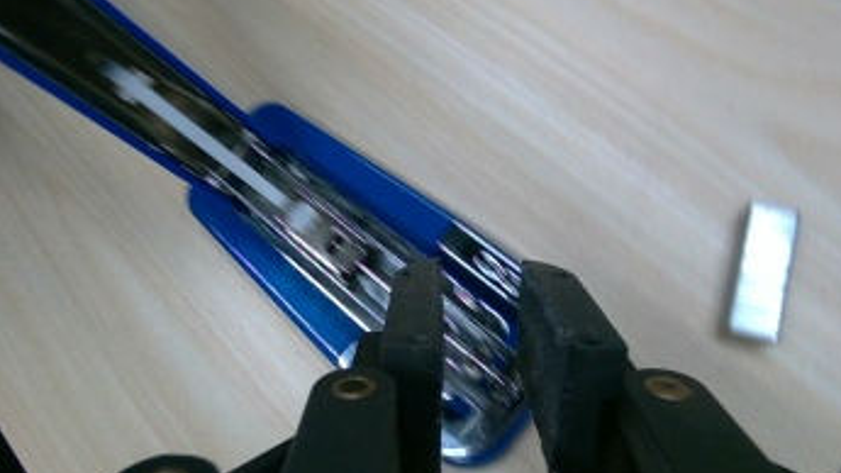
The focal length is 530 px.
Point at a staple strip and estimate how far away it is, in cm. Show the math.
Position in the image: (764, 269)
Opposite edges: (749, 340), (773, 203)
Apparent span = √((773 − 749)² + (340 − 203)²) = 139 px
Actual span ≈ 3.8 cm
Distance from the camera = focal length × actual span ÷ apparent span = 530 × 3.8 ÷ 139 = 14.5 cm
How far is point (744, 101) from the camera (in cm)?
15.8
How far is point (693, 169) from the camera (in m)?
0.16
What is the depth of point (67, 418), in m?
0.18
